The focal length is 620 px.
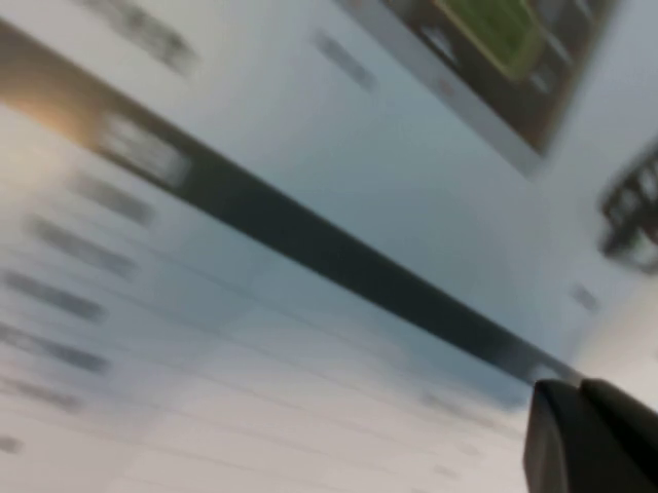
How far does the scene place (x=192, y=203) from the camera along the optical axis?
0.112 meters

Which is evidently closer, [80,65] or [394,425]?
[80,65]

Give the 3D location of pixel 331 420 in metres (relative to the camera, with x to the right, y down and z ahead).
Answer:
(0.001, 0.036, 0.139)

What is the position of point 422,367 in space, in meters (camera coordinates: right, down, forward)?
(0.021, 0.024, 0.141)

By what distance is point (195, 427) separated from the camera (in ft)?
0.421

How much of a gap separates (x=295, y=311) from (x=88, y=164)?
47 millimetres

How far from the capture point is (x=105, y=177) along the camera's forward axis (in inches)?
4.17

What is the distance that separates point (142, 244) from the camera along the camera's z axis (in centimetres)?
11.1

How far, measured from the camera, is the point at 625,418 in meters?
0.098

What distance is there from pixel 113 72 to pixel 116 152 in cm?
1.3

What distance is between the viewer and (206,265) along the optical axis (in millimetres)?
116

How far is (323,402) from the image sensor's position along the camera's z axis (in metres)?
0.136

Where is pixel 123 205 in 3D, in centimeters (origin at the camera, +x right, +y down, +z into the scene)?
(-3.5, -0.9, 10.8)

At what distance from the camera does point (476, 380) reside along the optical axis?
14.8 cm

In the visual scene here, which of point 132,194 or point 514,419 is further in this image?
point 514,419

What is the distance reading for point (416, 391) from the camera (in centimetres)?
14.3

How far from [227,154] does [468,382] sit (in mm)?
79

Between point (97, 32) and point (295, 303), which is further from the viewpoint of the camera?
point (295, 303)

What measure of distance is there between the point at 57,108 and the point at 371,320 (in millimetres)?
72

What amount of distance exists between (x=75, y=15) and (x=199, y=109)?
0.023 meters
